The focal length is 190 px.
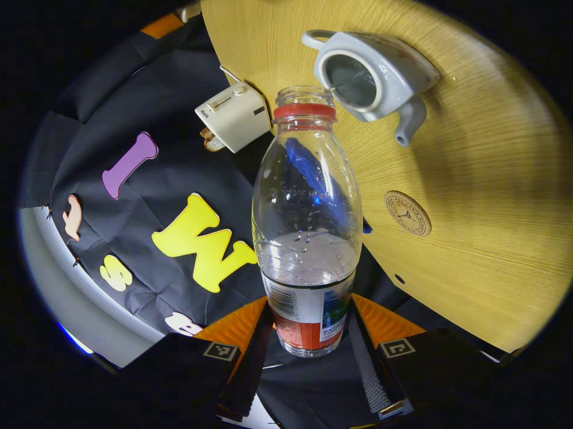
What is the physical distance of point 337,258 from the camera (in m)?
0.094

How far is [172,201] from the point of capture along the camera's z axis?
638 mm

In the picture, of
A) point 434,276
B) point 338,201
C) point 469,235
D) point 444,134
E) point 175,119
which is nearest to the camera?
point 338,201

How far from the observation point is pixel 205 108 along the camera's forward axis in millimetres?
375

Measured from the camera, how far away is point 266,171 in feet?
0.315

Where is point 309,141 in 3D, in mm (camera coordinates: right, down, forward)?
(11, -42, 90)

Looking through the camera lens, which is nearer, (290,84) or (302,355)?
(302,355)

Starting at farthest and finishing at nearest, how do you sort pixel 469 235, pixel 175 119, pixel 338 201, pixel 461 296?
pixel 175 119 → pixel 461 296 → pixel 469 235 → pixel 338 201

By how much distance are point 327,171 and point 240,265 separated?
647 millimetres

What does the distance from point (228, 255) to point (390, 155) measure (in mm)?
624

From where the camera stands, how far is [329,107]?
0.090 meters

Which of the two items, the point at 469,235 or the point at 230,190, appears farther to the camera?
the point at 230,190

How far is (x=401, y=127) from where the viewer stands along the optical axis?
9.6 centimetres

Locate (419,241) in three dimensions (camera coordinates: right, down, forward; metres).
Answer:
(0.242, 0.055, 0.286)

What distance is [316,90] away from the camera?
0.085m

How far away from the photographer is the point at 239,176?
0.625 metres

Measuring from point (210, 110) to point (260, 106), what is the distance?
0.124 meters

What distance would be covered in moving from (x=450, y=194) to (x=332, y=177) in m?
0.168

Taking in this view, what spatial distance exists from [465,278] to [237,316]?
0.346 m

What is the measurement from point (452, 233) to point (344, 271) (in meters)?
0.210

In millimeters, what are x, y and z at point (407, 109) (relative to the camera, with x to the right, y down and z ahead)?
(74, -79, 86)

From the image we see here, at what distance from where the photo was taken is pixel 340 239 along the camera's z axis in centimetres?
9.3
